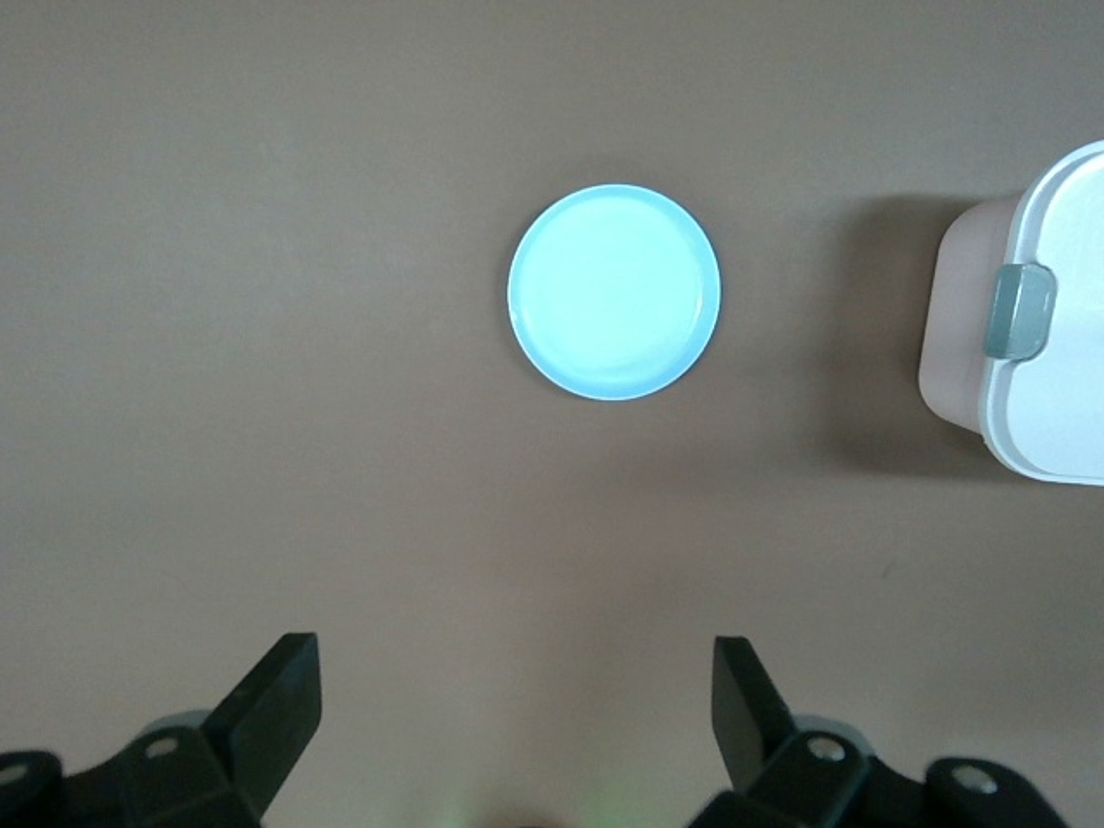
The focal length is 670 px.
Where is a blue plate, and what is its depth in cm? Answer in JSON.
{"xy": [614, 276], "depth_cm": 59.3}
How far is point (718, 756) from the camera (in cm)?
69.2
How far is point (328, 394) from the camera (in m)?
0.61
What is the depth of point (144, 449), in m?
0.61
